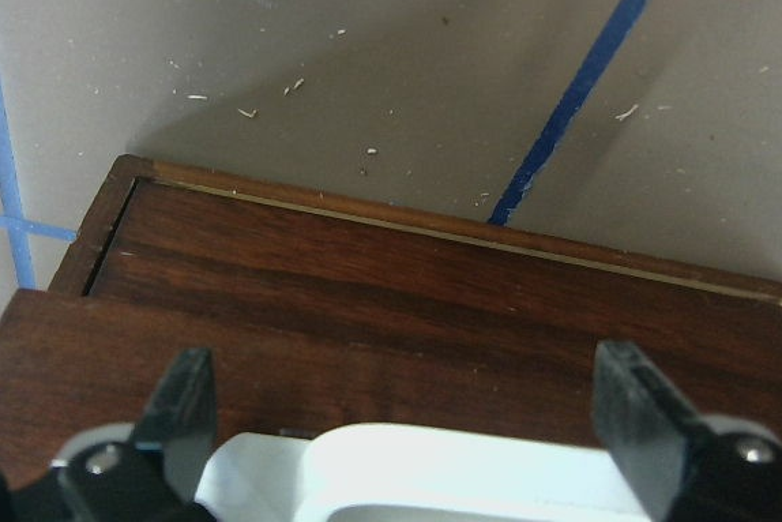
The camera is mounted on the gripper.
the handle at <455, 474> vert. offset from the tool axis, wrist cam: 0.05 m down.
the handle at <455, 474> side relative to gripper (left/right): Right.
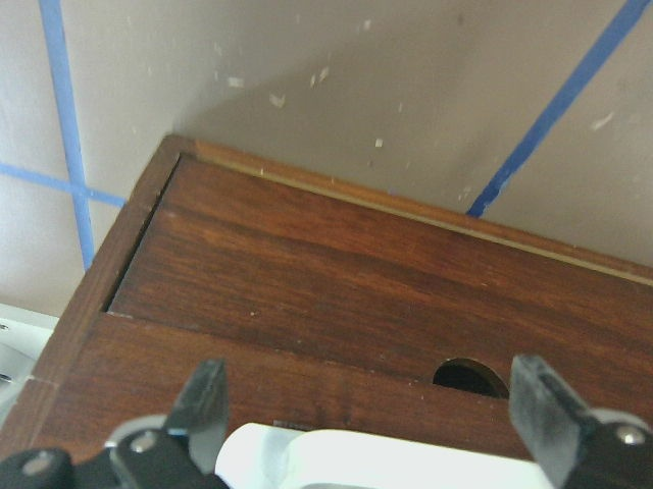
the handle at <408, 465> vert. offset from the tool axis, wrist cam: 0.04 m down.
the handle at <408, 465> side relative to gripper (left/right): Right.
